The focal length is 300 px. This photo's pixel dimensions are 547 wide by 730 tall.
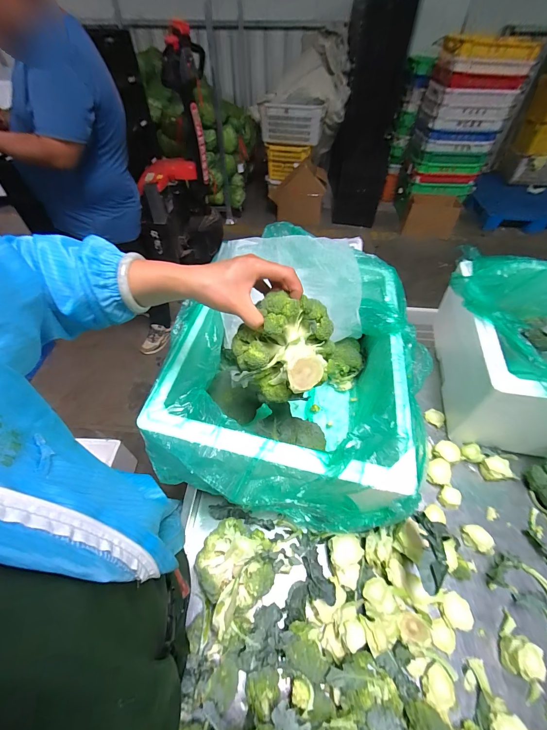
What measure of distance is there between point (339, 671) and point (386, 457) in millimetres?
306

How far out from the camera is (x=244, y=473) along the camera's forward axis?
42.9 centimetres

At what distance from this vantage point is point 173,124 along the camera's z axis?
201.1 centimetres

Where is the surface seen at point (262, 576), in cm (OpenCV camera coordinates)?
(-1.8, 34.2, 47.9)

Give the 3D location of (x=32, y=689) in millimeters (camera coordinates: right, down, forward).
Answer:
(-124, 167, 152)

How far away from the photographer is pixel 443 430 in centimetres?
71.5

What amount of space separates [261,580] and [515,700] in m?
0.415

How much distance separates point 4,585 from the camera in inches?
6.24

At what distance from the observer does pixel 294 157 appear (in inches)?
94.89

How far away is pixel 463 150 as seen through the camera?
213.5 cm

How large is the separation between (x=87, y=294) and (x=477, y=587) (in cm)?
77.6

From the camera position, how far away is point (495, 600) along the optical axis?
51.5 cm

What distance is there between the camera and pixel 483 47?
1835 millimetres

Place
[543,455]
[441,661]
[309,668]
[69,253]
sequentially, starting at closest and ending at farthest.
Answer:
[69,253] → [309,668] → [441,661] → [543,455]

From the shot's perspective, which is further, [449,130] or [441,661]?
[449,130]

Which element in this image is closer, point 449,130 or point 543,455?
point 543,455

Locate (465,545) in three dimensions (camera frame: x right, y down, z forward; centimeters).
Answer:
(37.0, 34.7, 56.9)

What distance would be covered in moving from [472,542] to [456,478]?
134mm

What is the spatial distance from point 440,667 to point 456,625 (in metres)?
0.065

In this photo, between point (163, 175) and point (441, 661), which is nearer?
point (441, 661)

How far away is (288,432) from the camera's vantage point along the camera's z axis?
21.49 inches

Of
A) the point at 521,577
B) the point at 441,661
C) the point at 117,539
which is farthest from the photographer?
the point at 521,577

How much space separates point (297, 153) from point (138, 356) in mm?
2019
